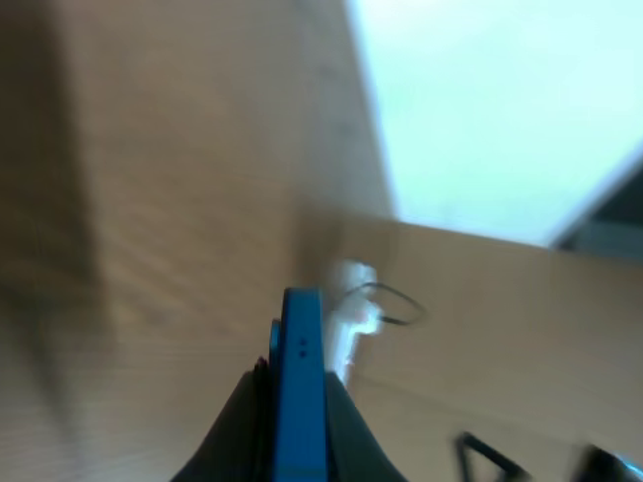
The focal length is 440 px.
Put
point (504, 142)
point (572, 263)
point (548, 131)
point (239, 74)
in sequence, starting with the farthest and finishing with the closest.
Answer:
point (572, 263), point (504, 142), point (548, 131), point (239, 74)

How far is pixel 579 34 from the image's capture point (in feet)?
1.40

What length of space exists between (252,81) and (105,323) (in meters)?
0.18

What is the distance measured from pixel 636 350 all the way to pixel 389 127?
72.2 cm

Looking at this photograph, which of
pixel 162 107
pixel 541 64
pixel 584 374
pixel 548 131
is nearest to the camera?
pixel 162 107

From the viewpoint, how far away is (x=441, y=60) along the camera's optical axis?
51.0 cm

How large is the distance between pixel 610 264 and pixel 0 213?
1.13 meters

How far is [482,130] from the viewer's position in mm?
637

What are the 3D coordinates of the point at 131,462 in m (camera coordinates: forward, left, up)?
(0.250, 0.113, -0.132)

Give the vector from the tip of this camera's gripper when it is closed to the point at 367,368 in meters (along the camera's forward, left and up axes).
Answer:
(0.973, -0.117, -0.277)

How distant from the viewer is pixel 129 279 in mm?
216

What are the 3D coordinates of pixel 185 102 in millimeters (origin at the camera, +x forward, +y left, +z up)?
(230, 74, 75)

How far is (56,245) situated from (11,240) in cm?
2.0

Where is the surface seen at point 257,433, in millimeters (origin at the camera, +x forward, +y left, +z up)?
(73, 11, -33)

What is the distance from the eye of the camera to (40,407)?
0.18 metres

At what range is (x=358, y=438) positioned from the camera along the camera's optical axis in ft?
0.21

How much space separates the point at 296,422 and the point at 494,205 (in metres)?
0.90

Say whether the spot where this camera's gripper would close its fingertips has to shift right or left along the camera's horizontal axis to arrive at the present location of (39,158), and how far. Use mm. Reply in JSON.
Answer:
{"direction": "left", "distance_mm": 98}

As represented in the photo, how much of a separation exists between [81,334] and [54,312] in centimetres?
2.1

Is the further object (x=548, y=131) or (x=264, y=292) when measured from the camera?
(x=548, y=131)

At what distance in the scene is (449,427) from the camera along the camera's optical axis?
3.253 ft

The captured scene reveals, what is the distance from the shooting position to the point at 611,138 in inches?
22.83

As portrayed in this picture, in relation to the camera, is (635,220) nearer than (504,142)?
No

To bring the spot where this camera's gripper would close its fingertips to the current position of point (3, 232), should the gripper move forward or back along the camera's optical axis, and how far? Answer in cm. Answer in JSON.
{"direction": "forward", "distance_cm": 5.2}

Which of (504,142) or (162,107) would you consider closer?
(162,107)

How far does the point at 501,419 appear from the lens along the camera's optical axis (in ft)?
3.18

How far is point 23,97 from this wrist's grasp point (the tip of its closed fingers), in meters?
0.14
